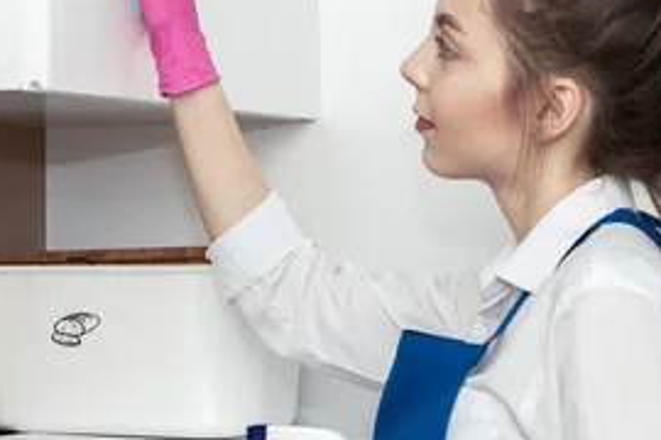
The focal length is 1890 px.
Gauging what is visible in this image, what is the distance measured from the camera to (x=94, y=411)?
74.2 inches

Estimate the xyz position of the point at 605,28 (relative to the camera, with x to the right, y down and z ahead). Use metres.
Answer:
(0.22, -0.15, 1.49)

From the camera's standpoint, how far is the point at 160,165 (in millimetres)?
2114

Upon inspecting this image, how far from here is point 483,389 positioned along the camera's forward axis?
147 centimetres

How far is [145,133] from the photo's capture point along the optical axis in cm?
211

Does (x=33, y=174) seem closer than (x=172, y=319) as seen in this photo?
No

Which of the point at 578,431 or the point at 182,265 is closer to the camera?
the point at 578,431

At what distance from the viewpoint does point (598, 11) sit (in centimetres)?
149

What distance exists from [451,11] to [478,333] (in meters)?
0.27

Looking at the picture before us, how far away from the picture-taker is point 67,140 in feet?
7.19

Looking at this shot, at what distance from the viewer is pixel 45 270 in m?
1.89

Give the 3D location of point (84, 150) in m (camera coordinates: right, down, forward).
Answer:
(-0.28, -0.08, 2.18)

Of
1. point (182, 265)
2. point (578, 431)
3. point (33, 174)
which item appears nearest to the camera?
point (578, 431)

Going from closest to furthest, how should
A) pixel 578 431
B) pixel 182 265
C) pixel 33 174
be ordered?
pixel 578 431, pixel 182 265, pixel 33 174

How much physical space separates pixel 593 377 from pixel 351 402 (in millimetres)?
696

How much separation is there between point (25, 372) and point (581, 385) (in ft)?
2.42

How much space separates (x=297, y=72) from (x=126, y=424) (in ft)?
1.35

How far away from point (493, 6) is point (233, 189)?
36 cm

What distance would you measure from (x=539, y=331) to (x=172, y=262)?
1.70 ft

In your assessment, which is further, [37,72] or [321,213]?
[321,213]

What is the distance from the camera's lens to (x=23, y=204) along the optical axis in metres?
2.17

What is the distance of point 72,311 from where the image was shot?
1887mm

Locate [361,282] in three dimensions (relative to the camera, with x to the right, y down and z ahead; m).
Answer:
(0.03, 0.06, 1.82)
